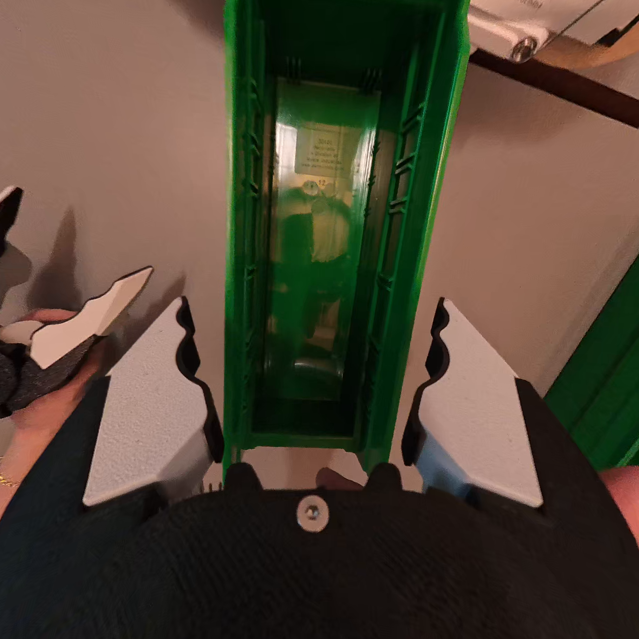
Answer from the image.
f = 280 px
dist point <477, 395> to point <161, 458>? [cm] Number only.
8.0
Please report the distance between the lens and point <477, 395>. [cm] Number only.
7.8
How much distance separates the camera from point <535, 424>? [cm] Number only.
7.1
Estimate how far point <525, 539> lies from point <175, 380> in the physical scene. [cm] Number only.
8.5
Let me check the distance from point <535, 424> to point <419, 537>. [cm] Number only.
4.5
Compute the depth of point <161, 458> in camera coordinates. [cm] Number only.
6.1
